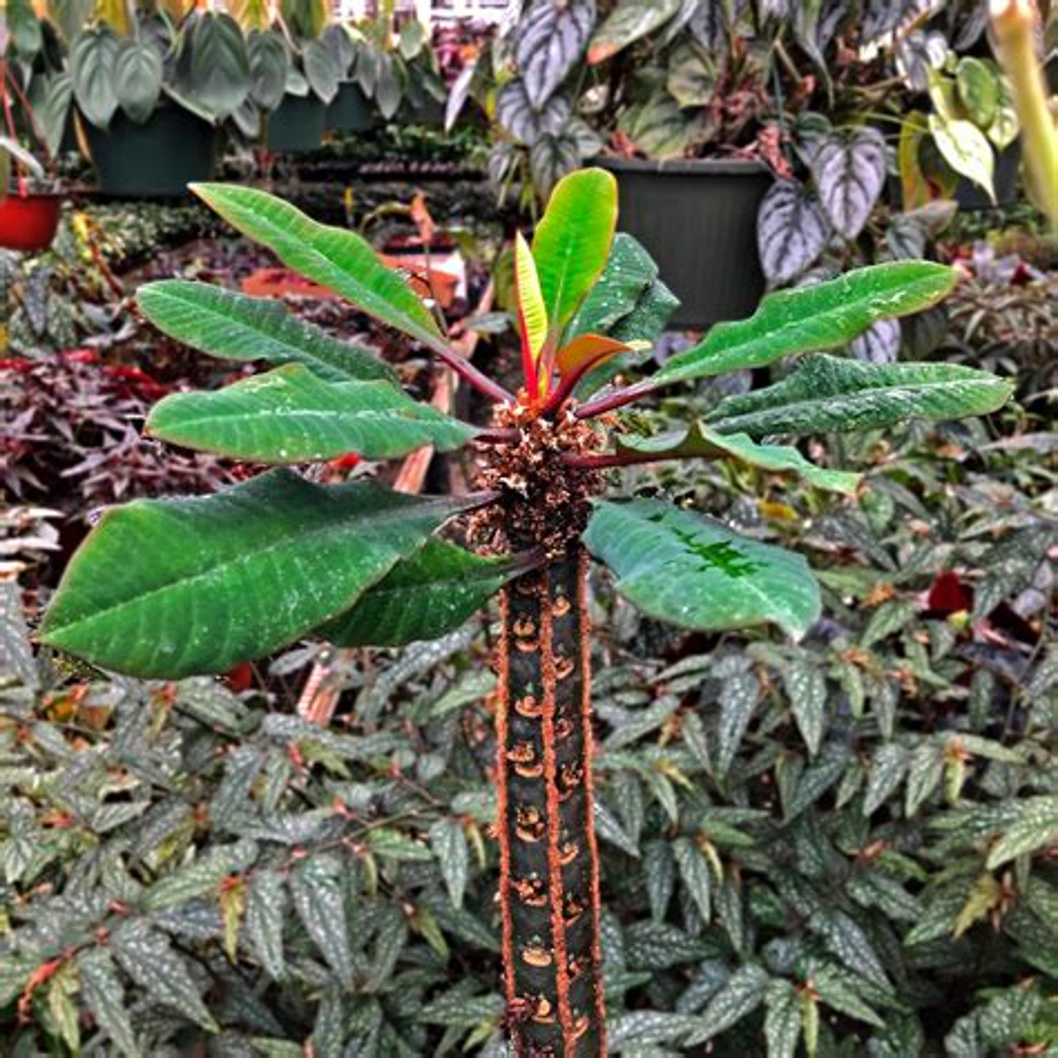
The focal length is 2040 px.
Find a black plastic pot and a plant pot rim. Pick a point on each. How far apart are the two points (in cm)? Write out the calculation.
Black plastic pot: at (697, 231), depth ≈ 278.8 cm
Plant pot rim: at (684, 166), depth ≈ 272.3 cm
Gap across the image ≈ 8.0 cm
Depth gap = 278.8 - 272.3 = 6.5 cm
Distance = sqrt(gap across the image^2 + depth gap^2) = sqrt(8.0^2 + 6.5^2) = 10.3 cm
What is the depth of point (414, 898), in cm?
181.0
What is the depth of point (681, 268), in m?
2.808
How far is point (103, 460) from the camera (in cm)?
286.2
